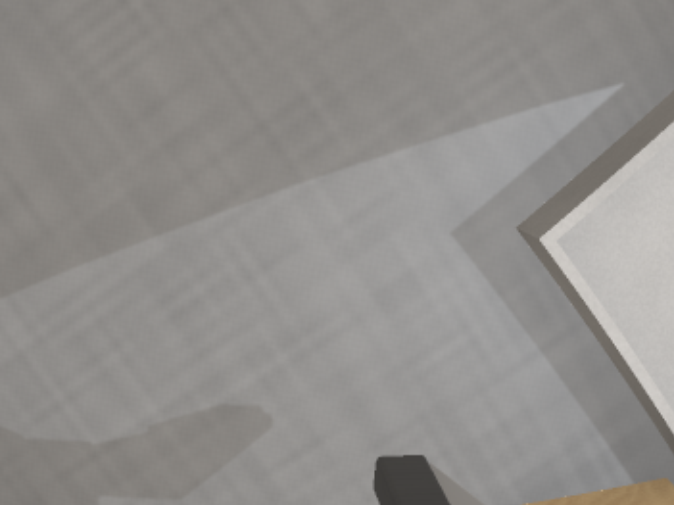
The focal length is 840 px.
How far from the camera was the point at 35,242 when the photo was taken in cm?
17.0

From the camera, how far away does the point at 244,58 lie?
0.166 metres

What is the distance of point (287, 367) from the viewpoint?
17.6cm

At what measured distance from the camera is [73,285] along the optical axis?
17.1 centimetres

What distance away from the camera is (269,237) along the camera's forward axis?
17.2 cm

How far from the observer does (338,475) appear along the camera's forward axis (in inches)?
7.07

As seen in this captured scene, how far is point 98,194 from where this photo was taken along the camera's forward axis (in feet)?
0.554

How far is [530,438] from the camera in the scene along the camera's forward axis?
0.180m
